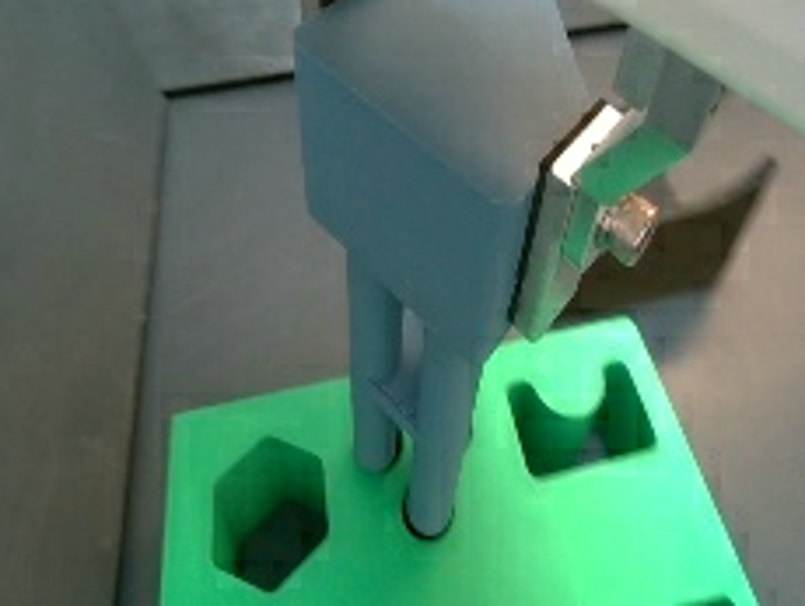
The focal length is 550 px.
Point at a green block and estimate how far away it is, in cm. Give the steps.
Location: (586, 548)
Opposite edges: (166, 539), (726, 539)
Size in pixels = 726 - 166 = 560 px
Real size ≈ 23.3 cm
Distance = focal length * real size / size in pixels = 550 * 23.3 / 560 = 22.9 cm
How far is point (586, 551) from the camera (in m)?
0.22
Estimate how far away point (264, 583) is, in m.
0.26
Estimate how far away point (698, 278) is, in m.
0.35
